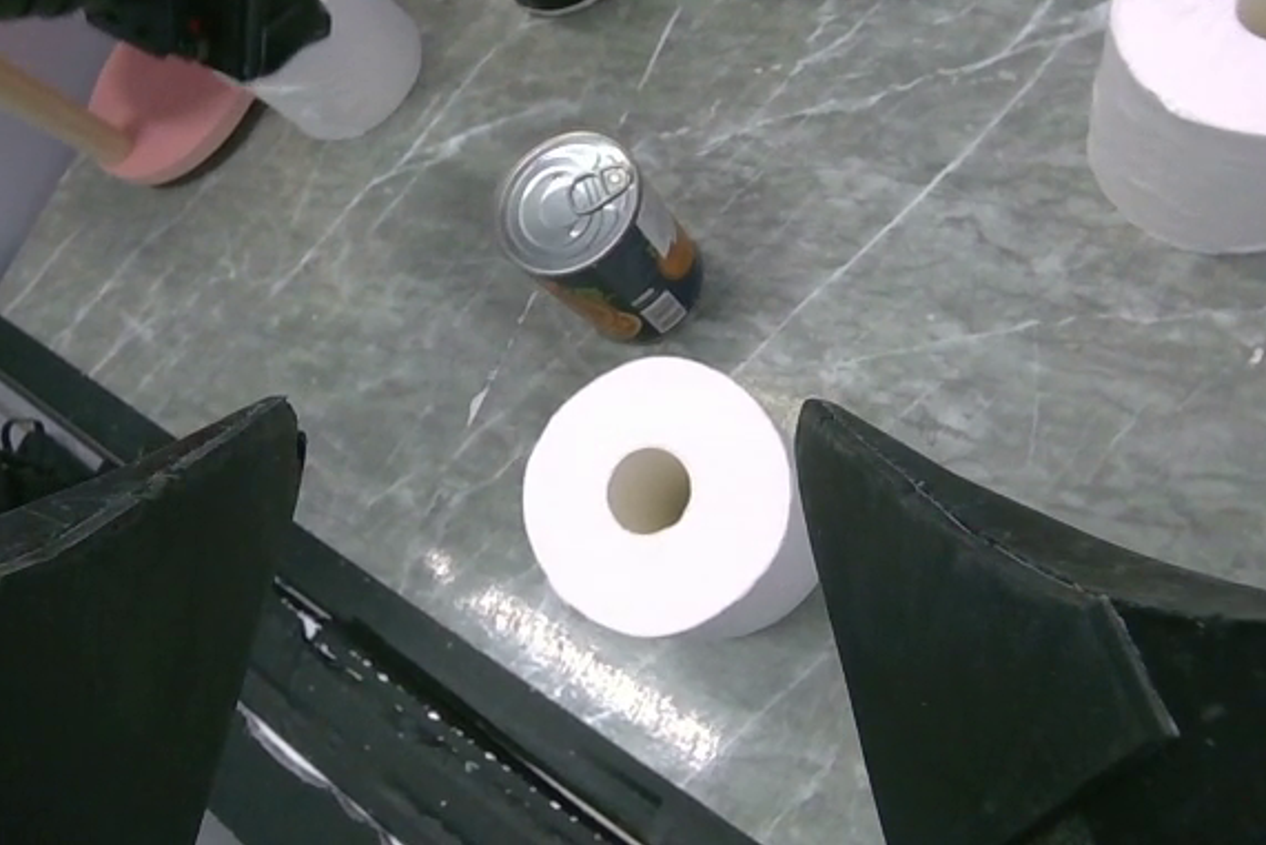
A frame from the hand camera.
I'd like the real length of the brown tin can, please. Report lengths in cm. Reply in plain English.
around 12.0cm
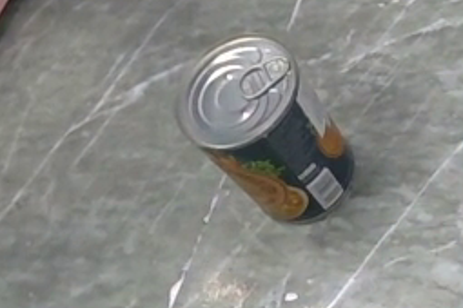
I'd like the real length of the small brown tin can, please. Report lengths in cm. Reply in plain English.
around 12.2cm
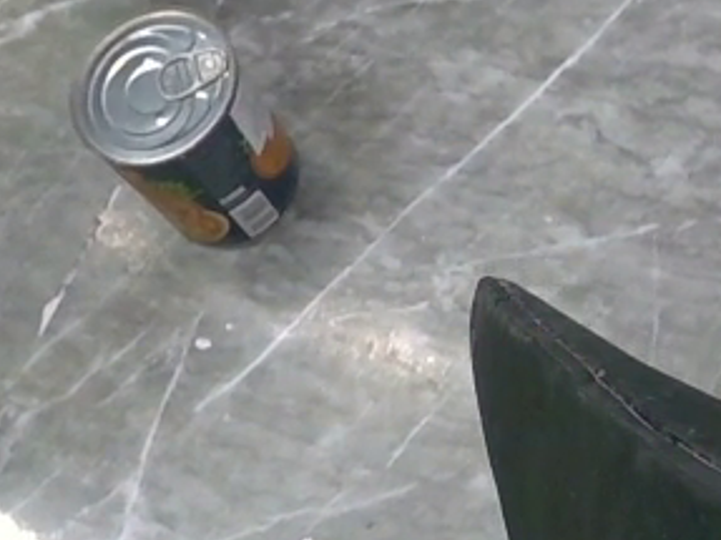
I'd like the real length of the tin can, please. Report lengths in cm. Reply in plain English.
around 11.7cm
